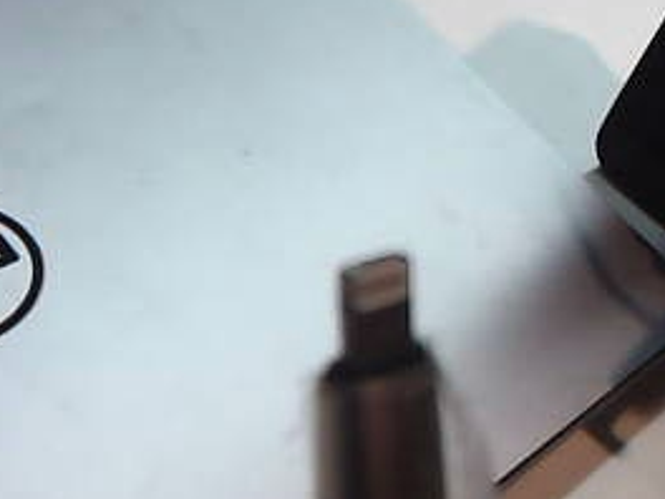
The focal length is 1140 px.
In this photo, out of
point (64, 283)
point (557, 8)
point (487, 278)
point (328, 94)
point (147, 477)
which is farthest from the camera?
point (557, 8)

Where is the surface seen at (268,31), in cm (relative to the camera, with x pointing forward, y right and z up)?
(34.4, -1.9, 6.5)

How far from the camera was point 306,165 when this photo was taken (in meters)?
0.316

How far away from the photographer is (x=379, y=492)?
0.075 meters

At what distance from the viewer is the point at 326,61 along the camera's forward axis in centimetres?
34.2

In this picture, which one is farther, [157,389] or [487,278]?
[487,278]

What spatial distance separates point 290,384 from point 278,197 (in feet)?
0.184

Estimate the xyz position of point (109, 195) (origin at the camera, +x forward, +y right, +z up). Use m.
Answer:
(0.296, -0.054, 0.014)

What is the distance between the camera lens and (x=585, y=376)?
0.958 ft

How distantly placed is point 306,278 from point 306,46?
85mm

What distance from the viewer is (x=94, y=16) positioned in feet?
1.093

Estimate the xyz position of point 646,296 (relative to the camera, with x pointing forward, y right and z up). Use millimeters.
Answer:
(312, 87, -13)

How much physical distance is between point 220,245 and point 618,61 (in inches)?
7.04

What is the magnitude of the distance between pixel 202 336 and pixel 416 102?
0.104 meters

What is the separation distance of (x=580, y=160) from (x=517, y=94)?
0.033 meters

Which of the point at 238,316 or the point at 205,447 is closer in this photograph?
the point at 205,447

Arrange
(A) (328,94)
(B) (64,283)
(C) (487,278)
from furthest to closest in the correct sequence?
(A) (328,94) > (C) (487,278) > (B) (64,283)

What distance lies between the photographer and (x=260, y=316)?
28.4 cm

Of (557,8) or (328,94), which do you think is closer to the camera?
(328,94)

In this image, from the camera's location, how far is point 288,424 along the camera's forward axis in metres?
0.268

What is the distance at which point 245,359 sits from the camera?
27.6 cm

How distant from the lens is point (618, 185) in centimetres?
35.6
